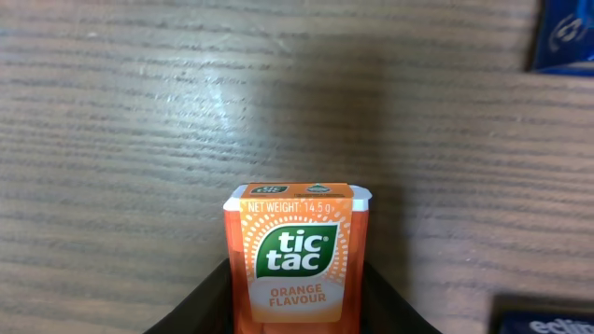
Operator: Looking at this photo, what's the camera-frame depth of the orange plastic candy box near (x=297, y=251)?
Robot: 7.3 centimeters.
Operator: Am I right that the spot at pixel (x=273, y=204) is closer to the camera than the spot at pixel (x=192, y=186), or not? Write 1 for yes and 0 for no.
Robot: 1
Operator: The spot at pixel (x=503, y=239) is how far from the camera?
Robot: 9.6 centimeters.
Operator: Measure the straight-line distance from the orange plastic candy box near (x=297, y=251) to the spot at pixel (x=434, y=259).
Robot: 5.1 centimeters.
